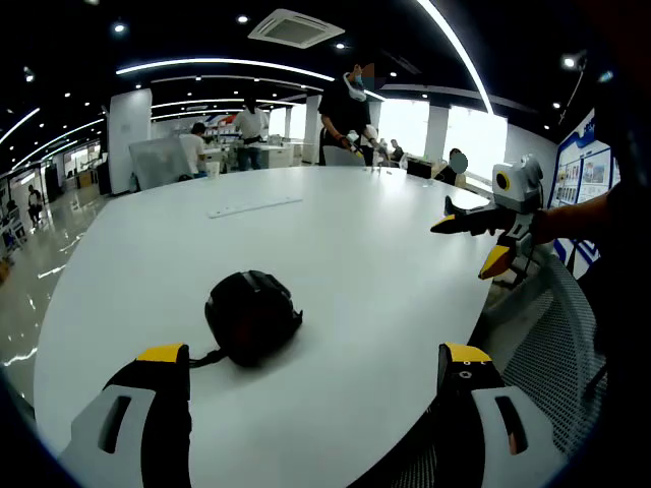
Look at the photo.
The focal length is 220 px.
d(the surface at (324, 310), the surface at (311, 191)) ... 61.4 centimetres
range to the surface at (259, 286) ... 18.2 centimetres
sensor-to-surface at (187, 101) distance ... 418.1 centimetres
